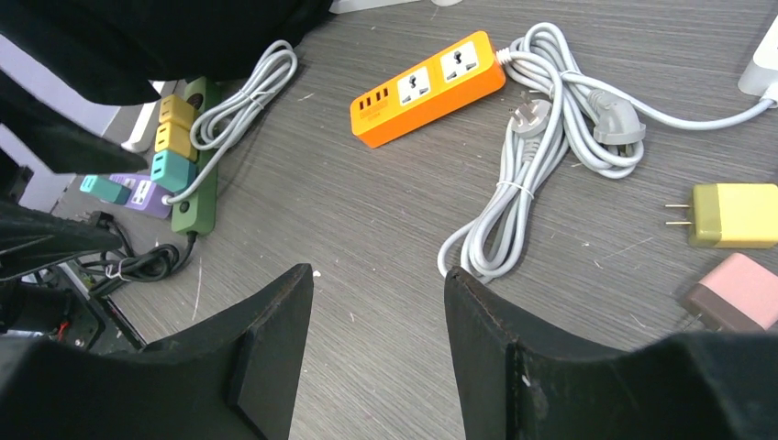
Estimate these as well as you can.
A stop to keep the green power strip near (195, 208) from being shoved away by the gripper should go on which side of the green power strip near (195, 208), right or left, in the camera's view?
Answer:
left
To make the green power strip near (195, 208)'s bounding box enclose the orange power strip near (458, 75) as well, do you extend it on the right or left side?
Answer:
right
